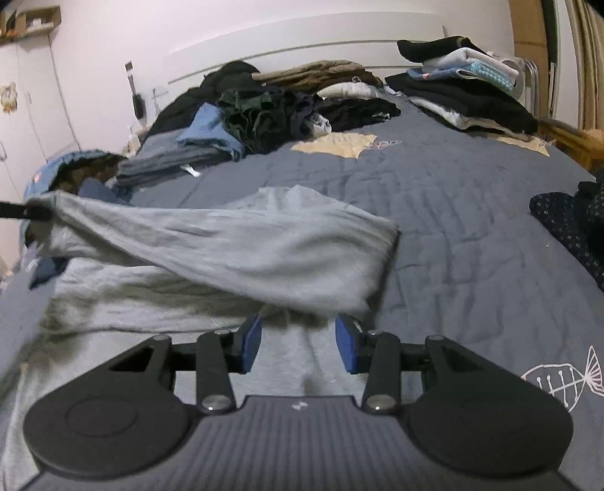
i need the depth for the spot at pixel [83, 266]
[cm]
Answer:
Estimated at 34.9 centimetres.
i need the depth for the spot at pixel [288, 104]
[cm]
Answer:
Estimated at 69.8 centimetres.
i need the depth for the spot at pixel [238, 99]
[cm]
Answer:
Estimated at 66.9 centimetres.
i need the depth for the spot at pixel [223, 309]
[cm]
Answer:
Estimated at 26.5 centimetres.
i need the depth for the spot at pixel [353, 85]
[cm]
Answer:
Estimated at 112.3 centimetres.
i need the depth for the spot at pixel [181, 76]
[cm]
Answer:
Estimated at 138.7 centimetres.
